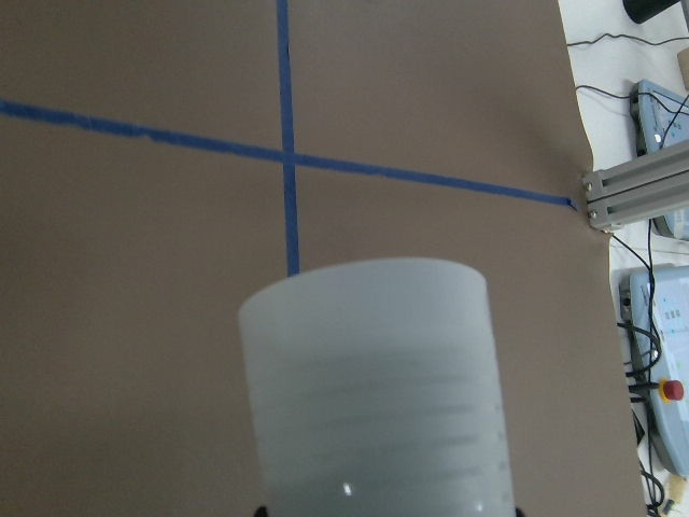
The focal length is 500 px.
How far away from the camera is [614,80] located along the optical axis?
2.943 ft

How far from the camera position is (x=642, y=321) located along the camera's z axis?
720 millimetres

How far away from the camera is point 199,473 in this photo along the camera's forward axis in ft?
0.983

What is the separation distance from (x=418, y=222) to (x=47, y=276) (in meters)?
0.281

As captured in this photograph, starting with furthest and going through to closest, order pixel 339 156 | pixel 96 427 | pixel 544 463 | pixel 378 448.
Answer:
pixel 544 463, pixel 339 156, pixel 96 427, pixel 378 448

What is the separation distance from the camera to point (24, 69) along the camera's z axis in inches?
11.66

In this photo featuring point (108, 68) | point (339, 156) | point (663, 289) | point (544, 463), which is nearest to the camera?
point (108, 68)

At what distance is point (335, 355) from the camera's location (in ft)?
0.400

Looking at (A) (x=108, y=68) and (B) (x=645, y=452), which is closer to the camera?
(A) (x=108, y=68)

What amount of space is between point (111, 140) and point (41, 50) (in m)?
0.067

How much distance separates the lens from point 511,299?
0.476 meters

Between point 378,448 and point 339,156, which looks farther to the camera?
point 339,156

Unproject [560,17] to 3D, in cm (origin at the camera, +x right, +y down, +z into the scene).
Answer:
(27.5, -30.7, 63.7)

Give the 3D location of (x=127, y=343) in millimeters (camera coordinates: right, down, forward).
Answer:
(-129, 51, 294)

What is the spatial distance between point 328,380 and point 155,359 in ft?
0.696

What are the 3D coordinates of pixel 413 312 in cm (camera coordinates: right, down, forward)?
(1.7, 1.4, 12.4)

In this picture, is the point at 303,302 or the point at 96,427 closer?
the point at 303,302

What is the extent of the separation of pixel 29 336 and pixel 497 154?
1.421ft

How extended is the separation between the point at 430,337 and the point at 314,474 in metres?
0.045

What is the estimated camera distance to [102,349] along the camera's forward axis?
0.287m

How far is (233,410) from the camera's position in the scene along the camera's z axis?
1.043ft

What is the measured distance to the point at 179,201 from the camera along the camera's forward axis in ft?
1.077

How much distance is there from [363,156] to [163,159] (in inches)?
6.44
